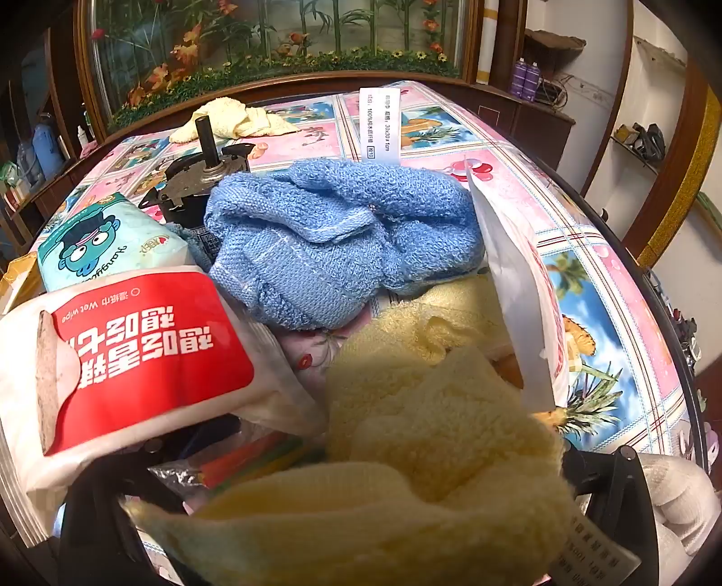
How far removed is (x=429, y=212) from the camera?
0.313 ft

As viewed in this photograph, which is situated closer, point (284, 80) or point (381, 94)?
point (381, 94)

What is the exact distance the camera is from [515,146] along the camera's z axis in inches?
9.41

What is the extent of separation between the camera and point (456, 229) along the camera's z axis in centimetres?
9.6

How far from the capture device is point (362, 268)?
10.8 cm

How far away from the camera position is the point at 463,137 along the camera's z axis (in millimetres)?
247

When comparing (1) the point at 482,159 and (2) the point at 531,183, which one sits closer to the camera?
(2) the point at 531,183

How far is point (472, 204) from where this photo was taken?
0.303 ft

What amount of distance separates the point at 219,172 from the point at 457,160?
206mm

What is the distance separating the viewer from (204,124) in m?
0.100

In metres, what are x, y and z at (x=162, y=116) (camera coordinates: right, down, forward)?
(-0.848, -0.824, 0.765)

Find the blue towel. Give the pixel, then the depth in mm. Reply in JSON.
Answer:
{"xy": [334, 252], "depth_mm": 102}

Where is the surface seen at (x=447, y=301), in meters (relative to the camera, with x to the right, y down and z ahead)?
(0.037, -0.002, 0.111)

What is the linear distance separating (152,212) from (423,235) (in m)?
0.255

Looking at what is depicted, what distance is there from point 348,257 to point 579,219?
19.8 centimetres

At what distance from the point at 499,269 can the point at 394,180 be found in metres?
0.049

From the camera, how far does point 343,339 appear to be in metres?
0.131
